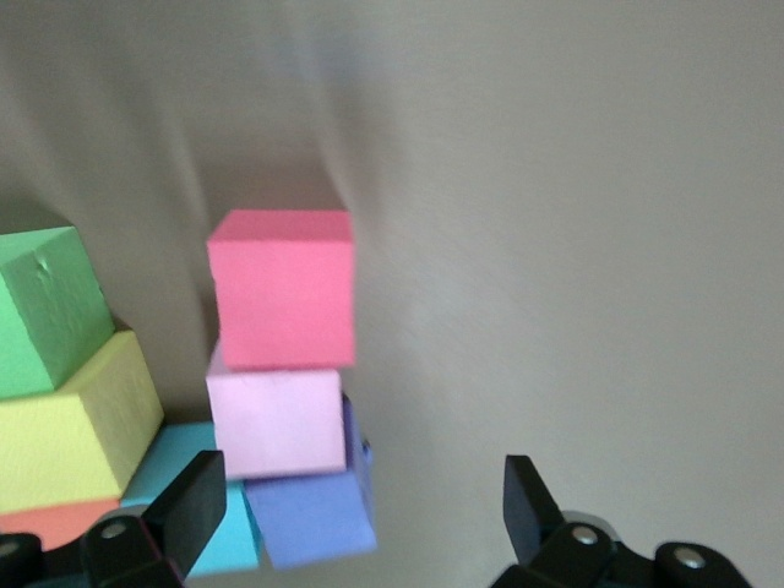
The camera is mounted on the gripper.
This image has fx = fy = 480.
Suppose a gust pushed the pale pink block seen at column 278, row 419 leftward in the camera's view. Would that bring it nearer to the green block seen at column 55, row 317 side to side?
yes

Going by the picture, should the green block seen at column 55, row 317 be shifted left or right to make it less off-centre?
right

Which of the green block seen at column 55, row 317 or the pale pink block seen at column 278, row 419 has the larger y coordinate if y increases upward in the image?
the green block

